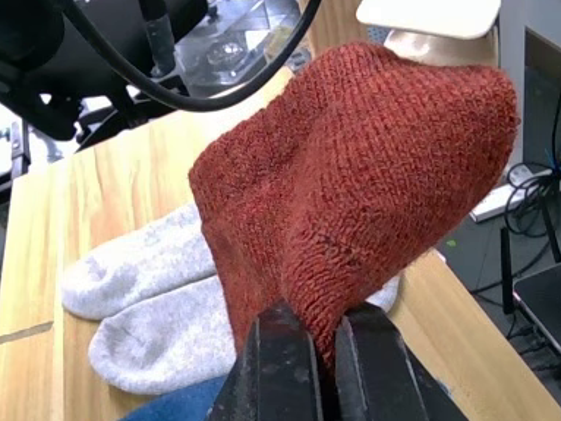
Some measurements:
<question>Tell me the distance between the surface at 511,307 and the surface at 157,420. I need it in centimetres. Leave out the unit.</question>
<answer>79.2</answer>
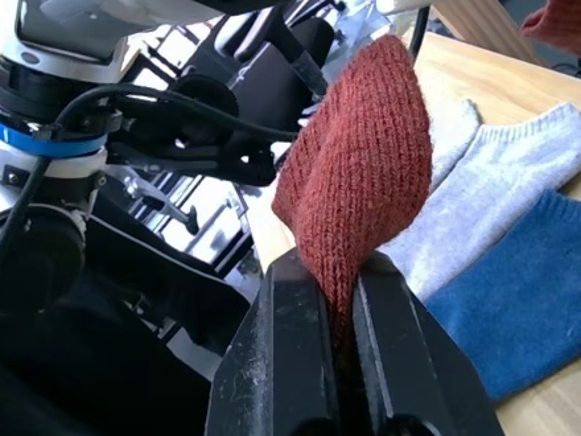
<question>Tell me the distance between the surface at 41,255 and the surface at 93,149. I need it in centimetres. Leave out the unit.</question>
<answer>6.2</answer>
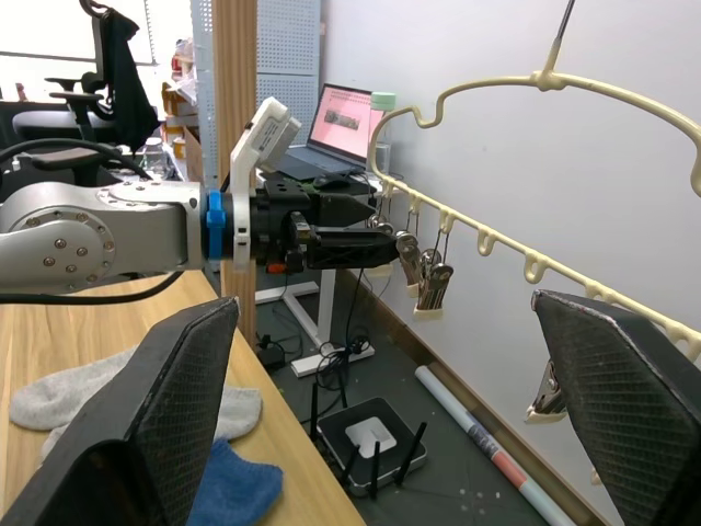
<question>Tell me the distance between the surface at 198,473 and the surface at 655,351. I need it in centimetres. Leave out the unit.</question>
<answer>8.3</answer>
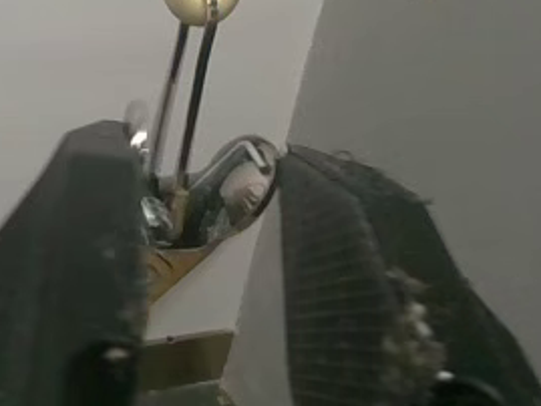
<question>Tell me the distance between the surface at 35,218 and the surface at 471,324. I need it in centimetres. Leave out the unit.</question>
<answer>4.1</answer>
